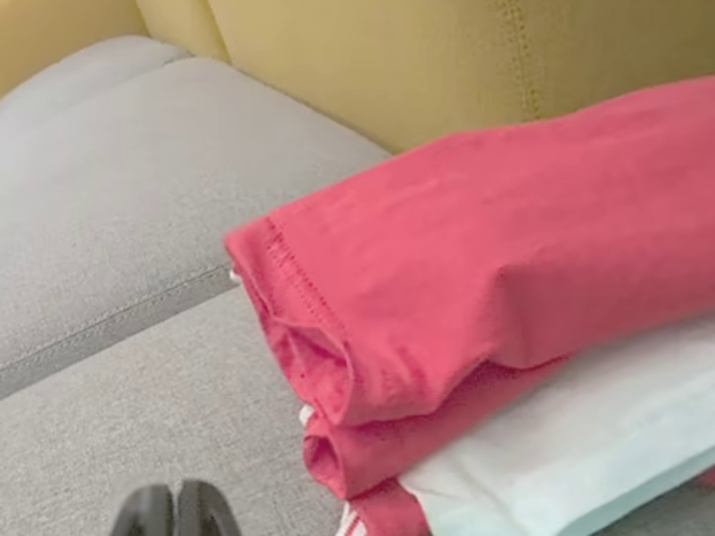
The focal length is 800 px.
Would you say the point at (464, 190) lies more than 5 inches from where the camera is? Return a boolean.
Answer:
true
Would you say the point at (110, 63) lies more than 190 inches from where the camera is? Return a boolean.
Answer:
false
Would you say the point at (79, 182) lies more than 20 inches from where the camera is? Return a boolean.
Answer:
true
